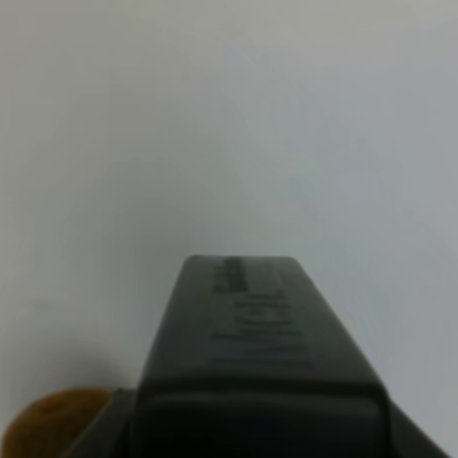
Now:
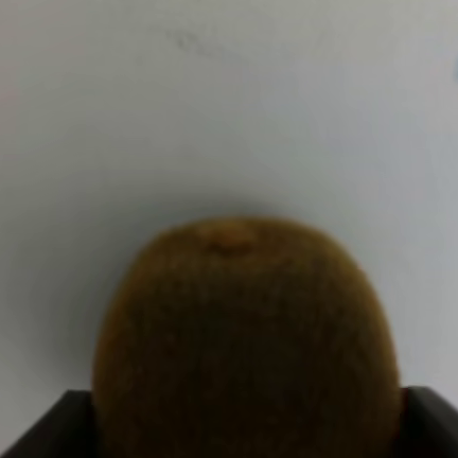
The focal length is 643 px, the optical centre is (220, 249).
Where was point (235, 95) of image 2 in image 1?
[75, 302]
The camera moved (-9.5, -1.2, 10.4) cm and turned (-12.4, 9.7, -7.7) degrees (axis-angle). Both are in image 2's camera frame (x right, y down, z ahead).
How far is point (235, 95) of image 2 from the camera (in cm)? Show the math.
Match in image 1: (75, 302)
Lens distortion: small
Corrected for the turn = (75, 302) rotated by (12.4, -9.7, 7.7) degrees = (-44, 132)
Parallax in x = -44 - 235 = -279 px
Pixels from centre = -44 - 220 = -264 px
Depth = (focal length × move right - pixels from centre × move ahead) / parallax = (643 × (-9.5) - (-264) × 10.4) / (-279) = (-6108.5 - (-2745.6)) / (-279) = -3362.9 / (-279) = 12.1 cm
